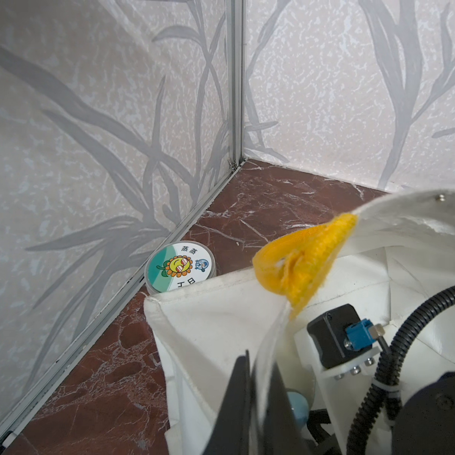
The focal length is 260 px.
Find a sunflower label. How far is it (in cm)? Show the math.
Pixel: (181, 264)
Opposite edges: (147, 275), (210, 254)
Size in the image = √((210 − 147)² + (275 − 254)²) = 66 px
True size ≈ 7.6 cm
Distance = focal length × true size ÷ size in the image = 260 × 7.6 ÷ 66 = 29.9 cm
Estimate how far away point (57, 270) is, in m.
0.32
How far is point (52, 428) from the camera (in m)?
0.26
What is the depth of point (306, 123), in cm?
61.9
